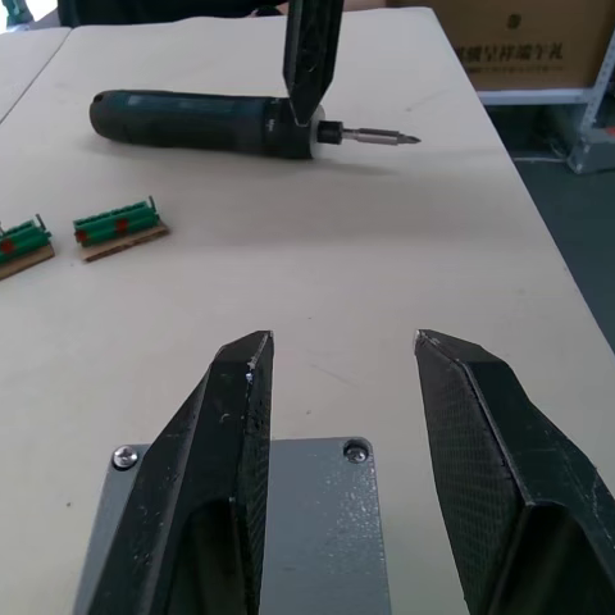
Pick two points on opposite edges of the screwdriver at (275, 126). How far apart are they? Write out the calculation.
True span ≈ 23.5 cm
Edges: (89, 110), (419, 140)
Apparent span = √((419 − 89)² + (140 − 110)²) = 331 px
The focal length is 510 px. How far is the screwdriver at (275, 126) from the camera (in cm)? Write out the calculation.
Depth = focal length × true span ÷ apparent span = 510 × 23.5 ÷ 331 = 36.2 cm
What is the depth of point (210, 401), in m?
0.069
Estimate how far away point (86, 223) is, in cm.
28.7
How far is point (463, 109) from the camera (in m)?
0.393
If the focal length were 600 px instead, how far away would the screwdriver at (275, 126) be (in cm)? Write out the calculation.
Depth = focal length × true span ÷ apparent span = 600 × 23.5 ÷ 331 = 42.6 cm
